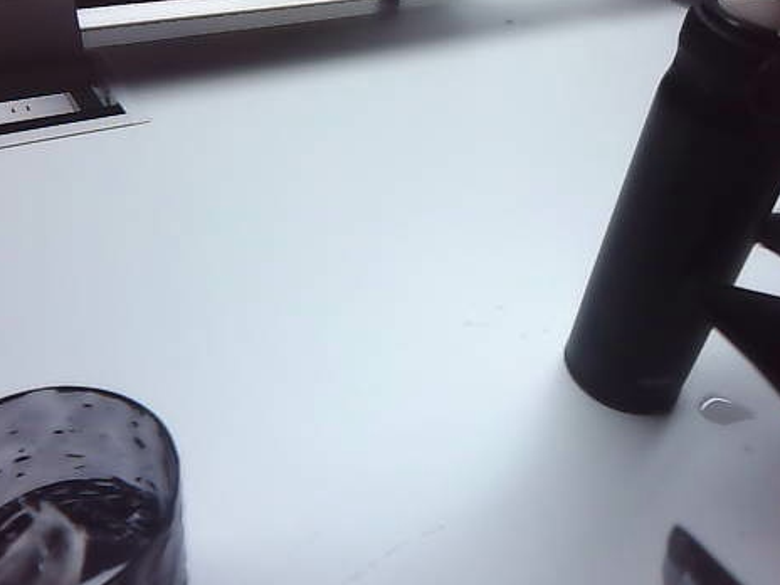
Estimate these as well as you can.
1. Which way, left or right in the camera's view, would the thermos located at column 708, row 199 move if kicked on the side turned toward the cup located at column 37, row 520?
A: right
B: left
A
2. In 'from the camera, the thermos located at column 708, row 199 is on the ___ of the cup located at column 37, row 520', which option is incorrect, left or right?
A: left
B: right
A
